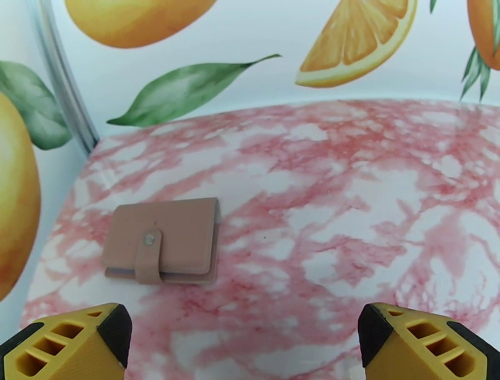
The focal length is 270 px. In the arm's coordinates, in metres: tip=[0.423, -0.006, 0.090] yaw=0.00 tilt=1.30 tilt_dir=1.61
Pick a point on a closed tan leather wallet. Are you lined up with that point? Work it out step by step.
Closed tan leather wallet: at (162, 240)
Spot straight below the gripper: (267, 359)
Error right in the image ~ -0.080 m
Error up in the image ~ 0.094 m
Image right, in the arm's axes = (cos(yaw), sin(yaw)) = (cos(0.00), sin(0.00)) = (1.000, 0.000)
Image up, in the arm's axes = (-sin(yaw), cos(yaw)) = (0.000, 1.000)
Move = error right * image right + error up * image up = -0.080 * (1.000, 0.000) + 0.094 * (0.000, 1.000) = (-0.080, 0.094) m
New position = tip + move = (0.423, -0.006) + (-0.080, 0.094) = (0.343, 0.088) m
Distance to move = sqrt((-0.080)**2 + 0.094**2) = 0.123 m
Lined up (within 0.02 m)? 0.123 >= 0.02, so no
